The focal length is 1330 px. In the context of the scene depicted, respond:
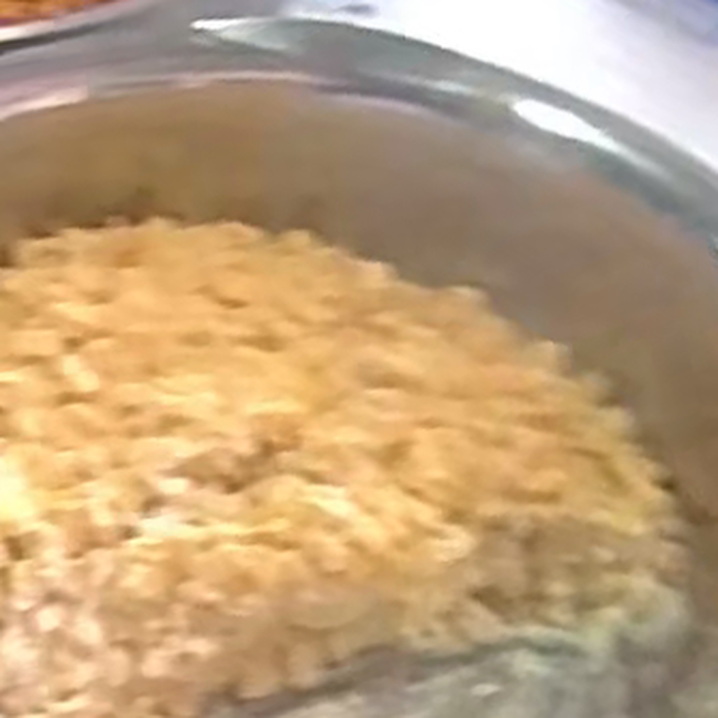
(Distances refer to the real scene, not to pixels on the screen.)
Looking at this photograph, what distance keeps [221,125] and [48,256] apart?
136mm

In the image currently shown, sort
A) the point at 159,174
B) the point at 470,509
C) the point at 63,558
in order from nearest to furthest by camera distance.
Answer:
1. the point at 63,558
2. the point at 470,509
3. the point at 159,174

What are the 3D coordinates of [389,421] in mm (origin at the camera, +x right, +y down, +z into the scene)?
(14, 31, 664)

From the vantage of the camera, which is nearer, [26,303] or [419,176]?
[26,303]

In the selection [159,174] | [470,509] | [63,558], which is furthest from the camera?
[159,174]

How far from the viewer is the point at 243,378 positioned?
683 millimetres

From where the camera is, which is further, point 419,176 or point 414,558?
point 419,176

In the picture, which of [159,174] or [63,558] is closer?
[63,558]

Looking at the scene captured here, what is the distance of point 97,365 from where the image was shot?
665 mm

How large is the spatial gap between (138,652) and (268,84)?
1.182ft

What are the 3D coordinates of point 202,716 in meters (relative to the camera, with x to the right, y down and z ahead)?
(-0.076, 0.177, 0.644)

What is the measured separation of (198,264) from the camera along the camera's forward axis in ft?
2.434

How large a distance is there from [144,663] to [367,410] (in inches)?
6.51

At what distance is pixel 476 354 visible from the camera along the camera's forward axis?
74.6 centimetres

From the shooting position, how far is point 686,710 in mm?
650

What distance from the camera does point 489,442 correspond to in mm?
679

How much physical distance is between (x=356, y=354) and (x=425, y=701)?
0.181m

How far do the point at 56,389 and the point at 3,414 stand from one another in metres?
0.030

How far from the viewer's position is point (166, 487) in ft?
2.081

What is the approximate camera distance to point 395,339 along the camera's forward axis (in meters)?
0.721

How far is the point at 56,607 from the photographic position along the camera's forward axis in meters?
0.578

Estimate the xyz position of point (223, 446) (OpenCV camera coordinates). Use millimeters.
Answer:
(-66, 43, 650)

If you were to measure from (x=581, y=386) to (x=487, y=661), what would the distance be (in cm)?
16.5
